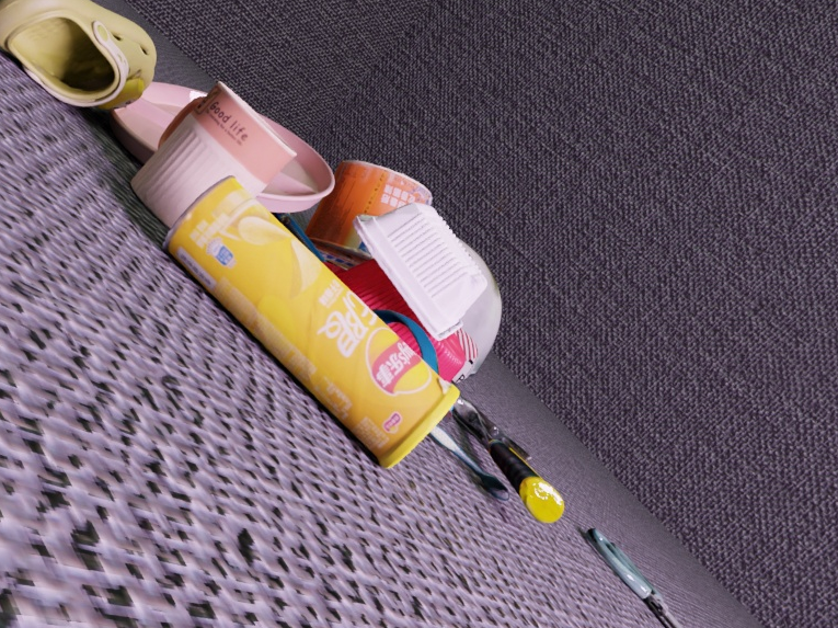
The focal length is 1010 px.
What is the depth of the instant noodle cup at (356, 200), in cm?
121.0
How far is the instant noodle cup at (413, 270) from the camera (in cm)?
96.5
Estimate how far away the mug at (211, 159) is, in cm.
79.3
